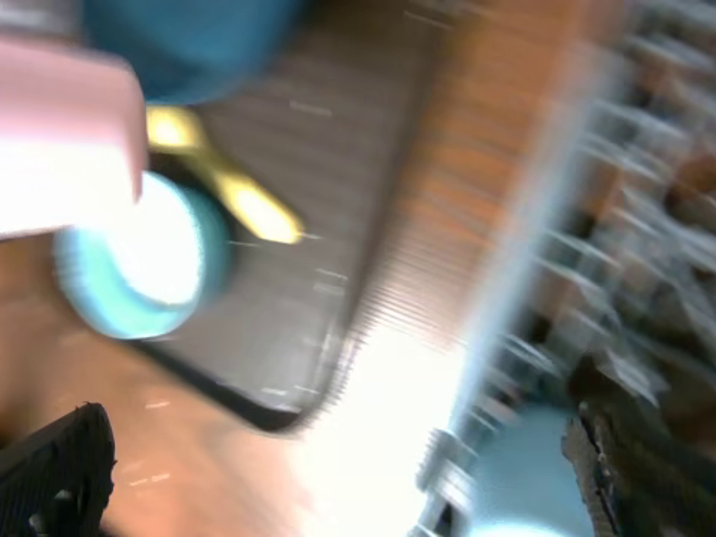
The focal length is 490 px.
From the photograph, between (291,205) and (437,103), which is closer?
(437,103)

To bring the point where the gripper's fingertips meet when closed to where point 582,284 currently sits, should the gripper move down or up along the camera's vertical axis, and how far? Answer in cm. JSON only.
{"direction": "up", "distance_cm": 2.6}

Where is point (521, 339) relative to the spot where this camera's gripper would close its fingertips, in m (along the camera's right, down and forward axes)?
(0.096, 0.005, 0.181)

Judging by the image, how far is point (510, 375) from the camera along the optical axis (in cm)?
28.0

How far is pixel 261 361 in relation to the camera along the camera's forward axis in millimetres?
363

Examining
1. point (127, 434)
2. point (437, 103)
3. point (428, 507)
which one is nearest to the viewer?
point (428, 507)

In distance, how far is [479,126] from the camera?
28.5cm

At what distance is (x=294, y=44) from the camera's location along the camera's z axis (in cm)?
32.0

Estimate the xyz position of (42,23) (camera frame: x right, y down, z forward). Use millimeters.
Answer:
(-263, -205, 386)

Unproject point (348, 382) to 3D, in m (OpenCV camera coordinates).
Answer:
(-0.007, 0.080, 0.339)

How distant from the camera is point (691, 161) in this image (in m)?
0.240

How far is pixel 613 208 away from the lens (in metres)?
0.257

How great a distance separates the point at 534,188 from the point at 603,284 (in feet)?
0.207

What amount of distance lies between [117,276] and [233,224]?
0.368ft

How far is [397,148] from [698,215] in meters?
0.160

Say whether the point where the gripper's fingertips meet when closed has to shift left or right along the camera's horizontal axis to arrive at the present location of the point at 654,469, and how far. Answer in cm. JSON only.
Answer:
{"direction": "right", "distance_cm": 4.7}

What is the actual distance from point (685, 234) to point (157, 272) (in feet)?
1.150

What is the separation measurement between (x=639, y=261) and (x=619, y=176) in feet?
0.146

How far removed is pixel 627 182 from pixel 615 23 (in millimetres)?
81

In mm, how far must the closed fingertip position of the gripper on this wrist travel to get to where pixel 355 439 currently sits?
263

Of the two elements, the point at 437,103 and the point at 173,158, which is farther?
the point at 173,158

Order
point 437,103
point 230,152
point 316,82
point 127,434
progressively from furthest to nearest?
1. point 127,434
2. point 230,152
3. point 316,82
4. point 437,103

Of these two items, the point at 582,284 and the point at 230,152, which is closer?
the point at 582,284

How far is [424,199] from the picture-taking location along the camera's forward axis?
0.993ft

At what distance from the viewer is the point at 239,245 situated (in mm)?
357

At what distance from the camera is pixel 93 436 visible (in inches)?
3.41

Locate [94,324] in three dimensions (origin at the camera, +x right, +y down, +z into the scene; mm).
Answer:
(-245, 52, 436)
